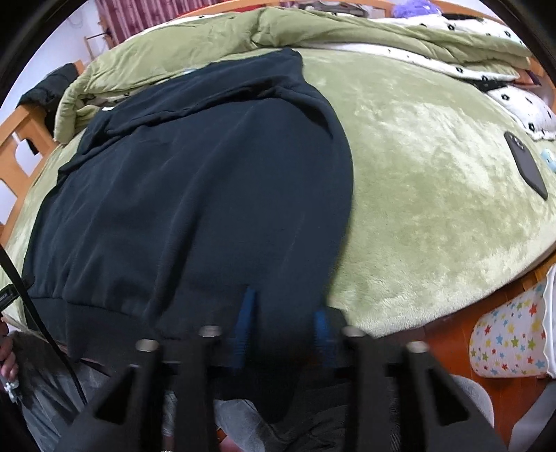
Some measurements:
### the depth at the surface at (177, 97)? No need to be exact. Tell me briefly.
0.25 metres or so.

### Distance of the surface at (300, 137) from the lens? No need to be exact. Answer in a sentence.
It's roughly 0.17 metres from the lens.

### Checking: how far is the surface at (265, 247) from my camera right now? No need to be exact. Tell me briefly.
Approximately 0.13 metres.

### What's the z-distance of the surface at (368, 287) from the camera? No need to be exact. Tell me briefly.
0.11 metres.

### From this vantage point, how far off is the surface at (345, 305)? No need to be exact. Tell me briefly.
Depth: 0.11 metres.

